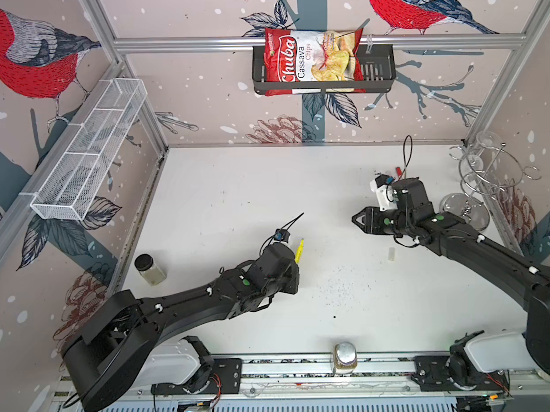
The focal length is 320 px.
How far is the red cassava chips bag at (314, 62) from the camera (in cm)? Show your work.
Real size: about 16.5 cm
Edges: (312, 30), (315, 93)
Size in pixels = sqrt((315 - 312)^2 + (93 - 30)^2) = 63 px
Depth = focal length * real size / size in pixels = 320 * 16.5 / 63 = 83.8 cm
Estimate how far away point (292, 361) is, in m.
0.777
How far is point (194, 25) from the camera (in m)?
0.921
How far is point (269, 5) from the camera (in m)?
0.898
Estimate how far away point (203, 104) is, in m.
1.135
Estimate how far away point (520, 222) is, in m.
0.993
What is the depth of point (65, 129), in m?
0.766
